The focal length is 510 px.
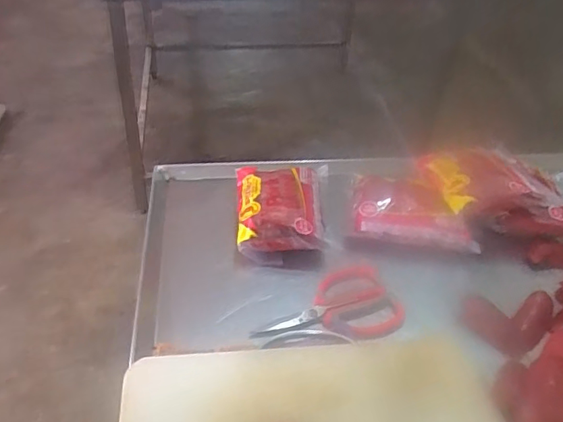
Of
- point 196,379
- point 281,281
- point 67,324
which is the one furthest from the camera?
point 67,324

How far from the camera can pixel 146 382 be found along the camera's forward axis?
1.319 feet

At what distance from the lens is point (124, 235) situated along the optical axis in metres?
1.774

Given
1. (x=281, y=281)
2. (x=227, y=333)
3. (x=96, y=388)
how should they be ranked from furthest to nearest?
(x=96, y=388)
(x=281, y=281)
(x=227, y=333)

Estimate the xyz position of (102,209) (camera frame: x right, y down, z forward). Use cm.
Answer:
(-69.8, -0.4, 199.5)

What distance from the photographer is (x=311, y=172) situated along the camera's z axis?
63.5 cm

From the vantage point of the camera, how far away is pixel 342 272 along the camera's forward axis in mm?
556

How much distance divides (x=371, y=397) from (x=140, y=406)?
184 mm

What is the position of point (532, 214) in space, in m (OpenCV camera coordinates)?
(0.290, 0.004, 0.591)

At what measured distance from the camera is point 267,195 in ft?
1.897

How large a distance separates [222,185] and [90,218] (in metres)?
1.432

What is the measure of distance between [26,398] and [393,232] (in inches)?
45.93

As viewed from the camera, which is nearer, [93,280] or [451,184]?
[451,184]

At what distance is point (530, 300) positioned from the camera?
0.518 meters

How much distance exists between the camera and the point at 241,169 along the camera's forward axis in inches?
25.19

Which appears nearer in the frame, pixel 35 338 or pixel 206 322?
pixel 206 322

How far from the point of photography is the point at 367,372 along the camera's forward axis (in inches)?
17.35

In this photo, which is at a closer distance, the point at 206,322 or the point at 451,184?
the point at 206,322

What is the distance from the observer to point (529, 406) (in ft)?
1.304

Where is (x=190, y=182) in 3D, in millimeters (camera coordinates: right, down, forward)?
(-119, -38, 669)

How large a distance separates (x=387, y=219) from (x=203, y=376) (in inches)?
10.82

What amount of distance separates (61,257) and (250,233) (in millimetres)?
1339

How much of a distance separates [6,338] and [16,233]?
444 mm
